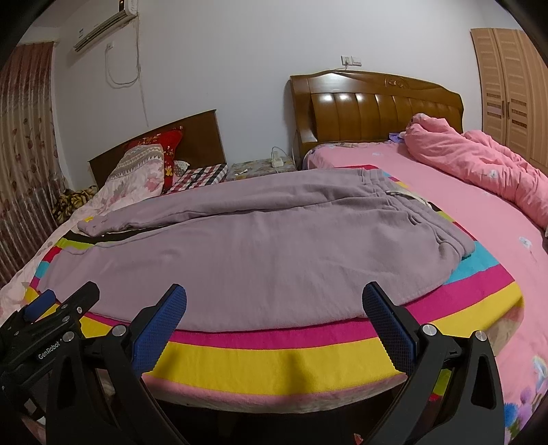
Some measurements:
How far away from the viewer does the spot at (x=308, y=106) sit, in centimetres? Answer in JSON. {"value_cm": 137.1}
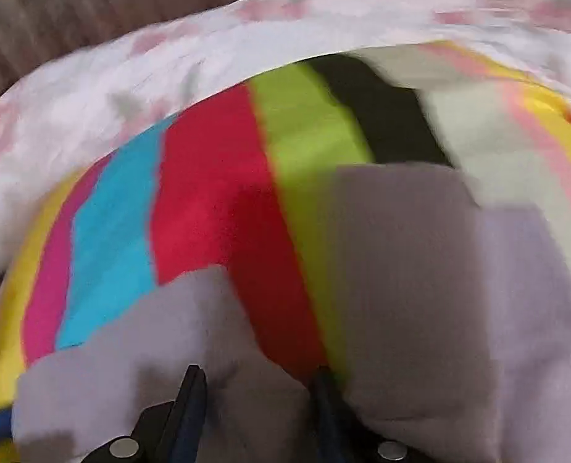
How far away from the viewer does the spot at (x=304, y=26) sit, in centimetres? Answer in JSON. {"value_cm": 44.3}
